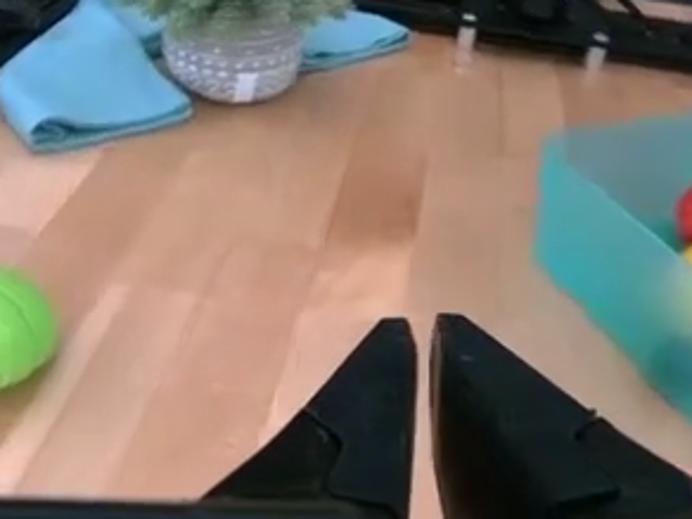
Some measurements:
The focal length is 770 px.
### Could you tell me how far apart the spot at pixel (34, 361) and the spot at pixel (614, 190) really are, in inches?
12.1

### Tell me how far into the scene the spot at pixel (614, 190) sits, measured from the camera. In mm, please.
425

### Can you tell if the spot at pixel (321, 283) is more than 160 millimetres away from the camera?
yep

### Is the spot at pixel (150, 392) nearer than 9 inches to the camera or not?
nope

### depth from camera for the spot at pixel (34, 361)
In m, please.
0.301

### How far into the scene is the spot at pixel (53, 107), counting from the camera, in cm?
45.2

